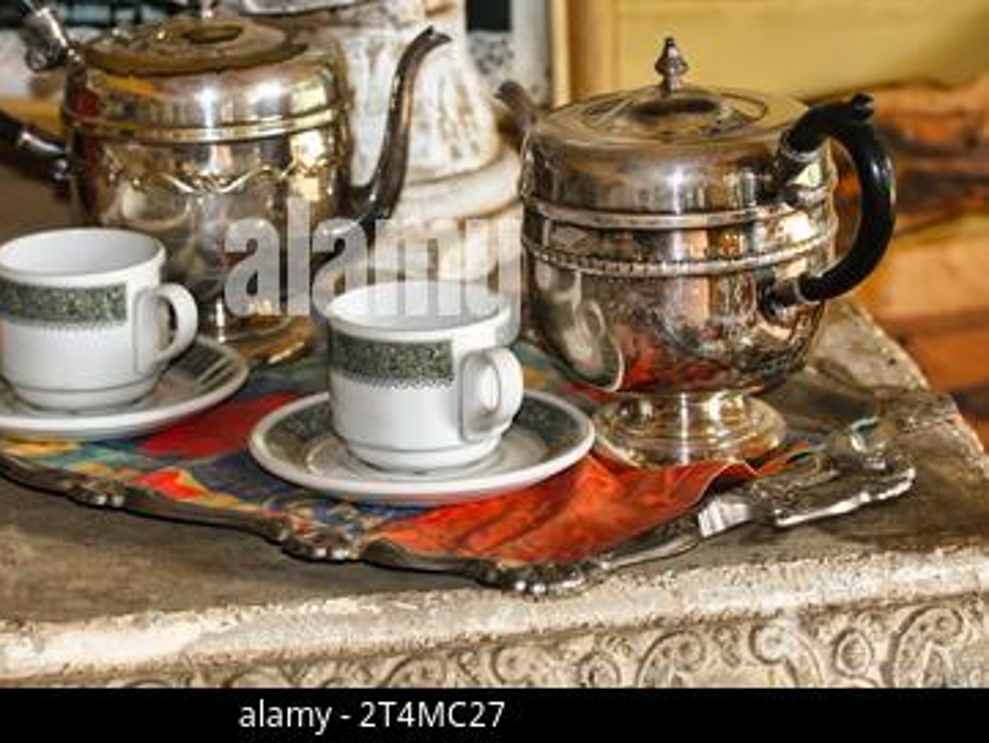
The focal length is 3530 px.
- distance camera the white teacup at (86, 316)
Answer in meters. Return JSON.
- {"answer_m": 1.55}
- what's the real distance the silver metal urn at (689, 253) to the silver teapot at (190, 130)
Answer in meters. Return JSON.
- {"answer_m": 0.26}
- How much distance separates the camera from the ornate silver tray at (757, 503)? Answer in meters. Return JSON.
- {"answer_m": 1.47}
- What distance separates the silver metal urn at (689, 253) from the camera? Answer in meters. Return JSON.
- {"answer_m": 1.46}
